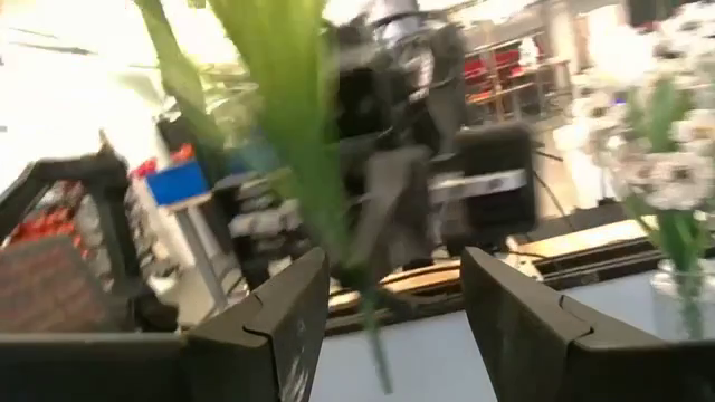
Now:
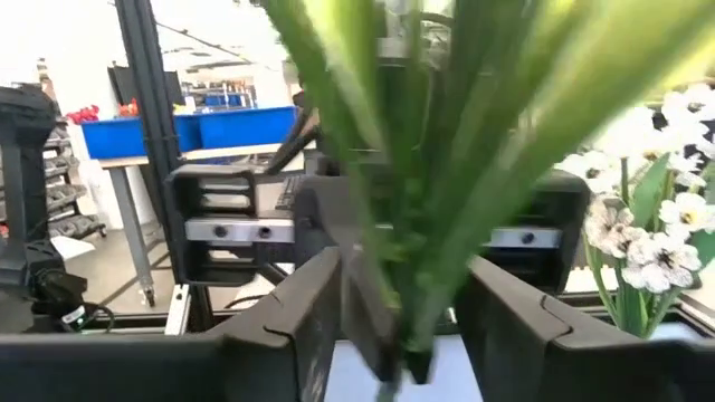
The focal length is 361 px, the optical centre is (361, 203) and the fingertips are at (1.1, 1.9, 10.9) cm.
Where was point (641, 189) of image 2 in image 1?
[654, 115]
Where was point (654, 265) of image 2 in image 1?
[675, 183]
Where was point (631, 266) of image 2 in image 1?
[655, 190]
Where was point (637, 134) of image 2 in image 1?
[640, 65]
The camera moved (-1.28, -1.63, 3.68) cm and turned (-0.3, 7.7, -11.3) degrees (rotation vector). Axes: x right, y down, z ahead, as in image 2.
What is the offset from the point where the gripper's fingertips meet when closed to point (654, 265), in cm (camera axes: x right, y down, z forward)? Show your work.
In image 1: (675, 183)
Lens distortion: small
With the camera's turn undone = (675, 183) rotated by (0.3, -7.7, 11.3) degrees = (597, 235)
Disparity in x = 597 - 654 = -57 px
Pixels from centre = 597 - 361 = 236 px
Depth = (focal length × move right - pixels from centre × move ahead) / disparity = (361 × (-1.28) - 236 × 3.68) / (-57) = (-462.08 - 868.48) / (-57) = -1330.56 / (-57) = 23.3 cm
Right of the camera ≈ 19.2 cm
Down from the camera ≈ 4.1 cm
From the fingertips = (right, down, depth) - fingertips = (19.2, 4.1, 23.3) - (1.1, 1.9, 10.9) = (18.1, 2.2, 12.4) cm
Between the fingers? no
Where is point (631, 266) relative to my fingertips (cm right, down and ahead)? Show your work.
In image 1: (655, 190)
Lens distortion: small
With the camera's turn undone = (655, 190) rotated by (0.3, -7.7, 11.3) degrees = (579, 237)
Disparity in x = 579 - 631 = -52 px
Pixels from centre = 579 - 361 = 218 px
Depth = (focal length × move right - pixels from centre × move ahead) / disparity = (361 × (-1.28) - 218 × 3.68) / (-52) = (-462.08 - 802.24) / (-52) = -1264.32 / (-52) = 24.3 cm
Right of the camera ≈ 18.5 cm
Down from the camera ≈ 4.3 cm
From the fingertips = (right, down, depth) - fingertips = (18.5, 4.3, 24.3) - (1.1, 1.9, 10.9) = (17.4, 2.4, 13.4) cm
Between the fingers? no
